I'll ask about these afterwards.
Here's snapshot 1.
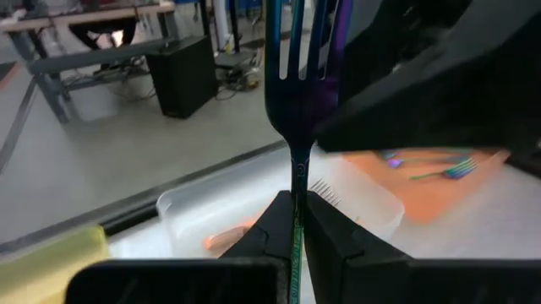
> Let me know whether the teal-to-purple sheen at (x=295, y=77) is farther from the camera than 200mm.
Nope.
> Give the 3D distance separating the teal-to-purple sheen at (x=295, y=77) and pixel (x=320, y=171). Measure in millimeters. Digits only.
389
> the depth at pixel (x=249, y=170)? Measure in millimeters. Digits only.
422
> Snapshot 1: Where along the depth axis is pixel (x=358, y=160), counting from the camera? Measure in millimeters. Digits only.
430
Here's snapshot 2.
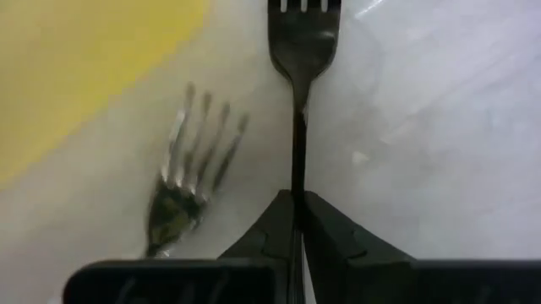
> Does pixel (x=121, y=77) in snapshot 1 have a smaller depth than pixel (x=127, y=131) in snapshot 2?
Nope.
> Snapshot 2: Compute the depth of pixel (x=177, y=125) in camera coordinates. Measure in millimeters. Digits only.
105
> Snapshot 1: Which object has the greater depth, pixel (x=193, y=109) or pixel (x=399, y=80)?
pixel (x=193, y=109)
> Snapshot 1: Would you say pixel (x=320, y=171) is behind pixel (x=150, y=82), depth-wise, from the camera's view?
Nope.
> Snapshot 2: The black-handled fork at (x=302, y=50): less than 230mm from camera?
Yep.
